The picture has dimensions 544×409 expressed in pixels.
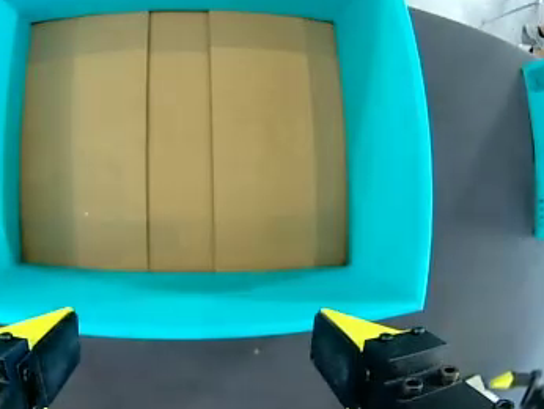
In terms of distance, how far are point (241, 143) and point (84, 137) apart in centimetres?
16.2

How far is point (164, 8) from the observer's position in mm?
297

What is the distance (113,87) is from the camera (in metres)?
0.296

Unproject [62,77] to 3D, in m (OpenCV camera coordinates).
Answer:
(-0.216, -0.135, 0.281)

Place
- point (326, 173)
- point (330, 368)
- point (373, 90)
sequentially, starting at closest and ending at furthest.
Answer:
1. point (330, 368)
2. point (373, 90)
3. point (326, 173)

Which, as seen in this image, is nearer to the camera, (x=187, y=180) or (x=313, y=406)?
(x=187, y=180)

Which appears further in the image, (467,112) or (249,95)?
(467,112)

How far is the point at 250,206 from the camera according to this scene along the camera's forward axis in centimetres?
33.5

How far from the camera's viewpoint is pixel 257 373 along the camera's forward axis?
1.162 feet

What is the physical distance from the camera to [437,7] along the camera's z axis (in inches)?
50.50

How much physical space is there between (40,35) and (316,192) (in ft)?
1.173

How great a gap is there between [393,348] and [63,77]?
0.364 metres

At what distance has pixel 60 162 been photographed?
288 mm

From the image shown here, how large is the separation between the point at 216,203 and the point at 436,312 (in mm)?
338

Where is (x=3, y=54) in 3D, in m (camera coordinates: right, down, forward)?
(-0.256, -0.150, 0.223)

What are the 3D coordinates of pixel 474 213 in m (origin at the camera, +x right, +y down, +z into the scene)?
(0.295, 0.016, 0.417)

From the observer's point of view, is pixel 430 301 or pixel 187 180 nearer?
pixel 187 180

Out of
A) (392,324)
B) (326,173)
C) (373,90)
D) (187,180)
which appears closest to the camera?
(373,90)

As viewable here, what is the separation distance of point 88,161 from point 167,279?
0.143 meters

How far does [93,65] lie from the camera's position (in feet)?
0.946

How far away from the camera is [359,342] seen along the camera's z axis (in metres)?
0.087

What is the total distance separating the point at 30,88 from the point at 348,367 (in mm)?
377

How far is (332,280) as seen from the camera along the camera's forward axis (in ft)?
1.024
